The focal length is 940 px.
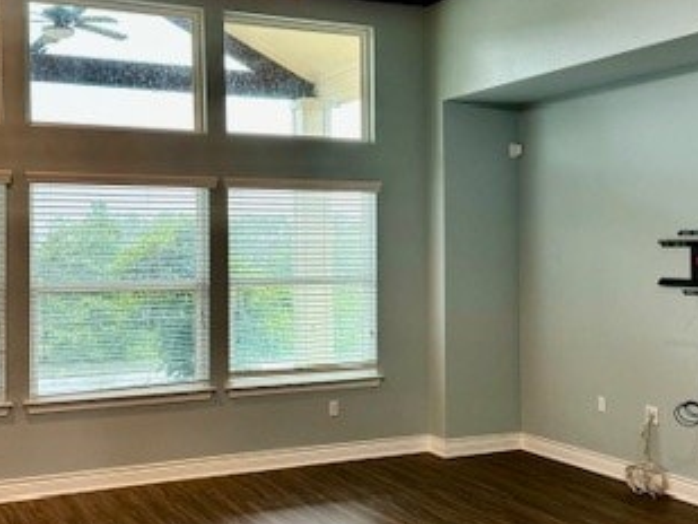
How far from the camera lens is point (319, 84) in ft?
22.4

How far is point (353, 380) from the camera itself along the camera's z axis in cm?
682

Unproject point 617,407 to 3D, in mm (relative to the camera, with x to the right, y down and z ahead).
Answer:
(1783, 965, 6149)

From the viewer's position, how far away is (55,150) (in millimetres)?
5958

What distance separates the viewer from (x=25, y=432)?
5.88m

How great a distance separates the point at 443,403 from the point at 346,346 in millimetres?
829

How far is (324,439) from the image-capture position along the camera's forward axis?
22.1 feet

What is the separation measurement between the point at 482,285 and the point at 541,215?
676 millimetres

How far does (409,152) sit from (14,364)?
10.3 ft

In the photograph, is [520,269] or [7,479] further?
[520,269]

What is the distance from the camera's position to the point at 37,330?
5.92 meters

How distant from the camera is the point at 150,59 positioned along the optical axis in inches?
247

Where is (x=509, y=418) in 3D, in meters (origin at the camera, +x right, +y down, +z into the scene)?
(1.22, 1.19, 7.08)

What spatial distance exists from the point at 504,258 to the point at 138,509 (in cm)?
320

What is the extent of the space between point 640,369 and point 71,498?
3679 millimetres

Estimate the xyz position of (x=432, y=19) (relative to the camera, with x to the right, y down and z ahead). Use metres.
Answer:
(0.63, -1.81, 6.99)

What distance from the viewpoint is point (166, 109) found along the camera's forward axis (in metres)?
6.30

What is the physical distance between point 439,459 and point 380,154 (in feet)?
7.45

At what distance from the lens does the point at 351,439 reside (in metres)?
6.83

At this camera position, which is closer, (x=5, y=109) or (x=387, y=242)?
(x=5, y=109)
